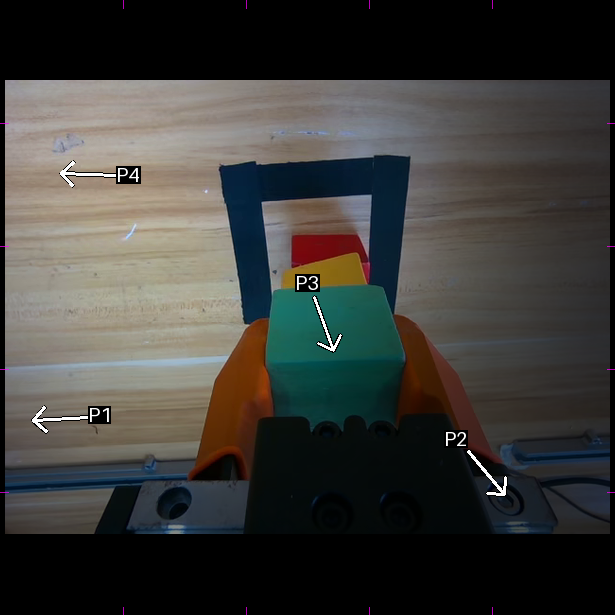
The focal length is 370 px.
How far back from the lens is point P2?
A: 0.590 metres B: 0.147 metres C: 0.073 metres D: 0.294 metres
C
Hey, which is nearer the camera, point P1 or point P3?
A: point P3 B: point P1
A
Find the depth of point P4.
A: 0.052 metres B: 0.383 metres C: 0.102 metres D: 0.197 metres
D
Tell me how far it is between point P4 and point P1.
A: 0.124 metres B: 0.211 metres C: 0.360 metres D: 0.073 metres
B
